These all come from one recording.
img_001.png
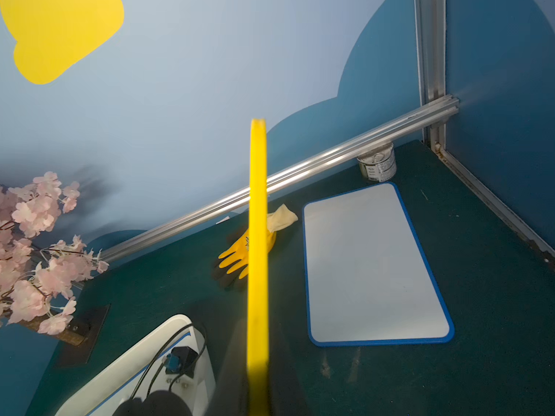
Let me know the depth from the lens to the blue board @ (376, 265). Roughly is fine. 49cm.
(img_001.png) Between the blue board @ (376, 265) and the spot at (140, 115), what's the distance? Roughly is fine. 58cm.
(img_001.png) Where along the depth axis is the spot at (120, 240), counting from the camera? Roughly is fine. 77cm.
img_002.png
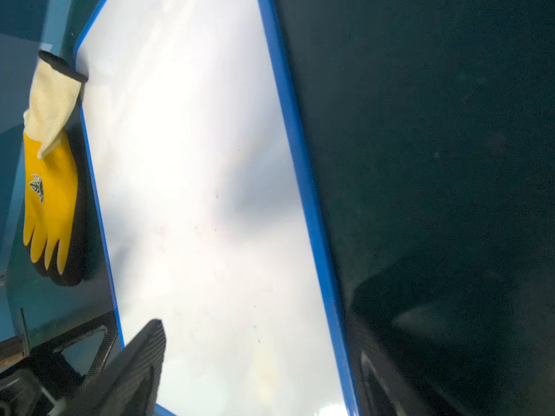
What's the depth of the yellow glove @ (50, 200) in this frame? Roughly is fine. 22cm.
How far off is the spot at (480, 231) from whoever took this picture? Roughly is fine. 8cm.
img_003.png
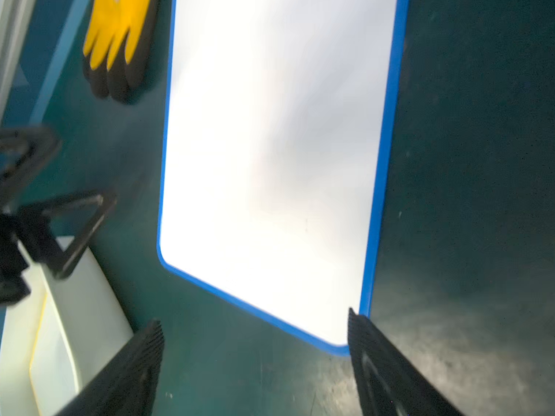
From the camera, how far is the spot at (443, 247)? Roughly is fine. 15cm.
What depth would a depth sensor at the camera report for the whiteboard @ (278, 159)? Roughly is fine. 19cm.
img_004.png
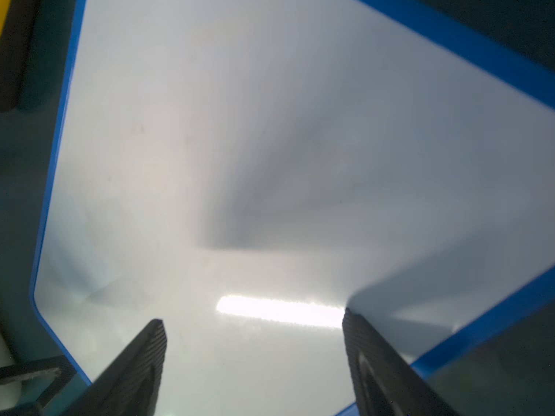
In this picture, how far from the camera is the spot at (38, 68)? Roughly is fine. 13cm.
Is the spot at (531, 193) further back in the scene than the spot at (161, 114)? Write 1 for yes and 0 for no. 0
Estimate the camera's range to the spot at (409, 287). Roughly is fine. 10cm.
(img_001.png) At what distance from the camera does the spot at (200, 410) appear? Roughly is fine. 44cm.
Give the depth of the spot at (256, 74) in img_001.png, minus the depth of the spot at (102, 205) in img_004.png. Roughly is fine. 36cm.
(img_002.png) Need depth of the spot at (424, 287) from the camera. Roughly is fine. 9cm.
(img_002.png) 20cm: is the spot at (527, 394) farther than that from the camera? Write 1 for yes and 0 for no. 0
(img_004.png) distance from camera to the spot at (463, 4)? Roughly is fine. 7cm.
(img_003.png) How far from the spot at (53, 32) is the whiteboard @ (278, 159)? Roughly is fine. 46cm.
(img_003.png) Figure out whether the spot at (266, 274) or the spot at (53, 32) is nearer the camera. The spot at (266, 274).
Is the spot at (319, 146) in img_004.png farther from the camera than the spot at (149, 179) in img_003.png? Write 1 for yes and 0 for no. 0
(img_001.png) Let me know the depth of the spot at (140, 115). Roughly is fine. 52cm.
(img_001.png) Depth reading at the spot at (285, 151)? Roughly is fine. 64cm.
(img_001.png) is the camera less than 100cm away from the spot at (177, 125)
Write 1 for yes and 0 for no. 1
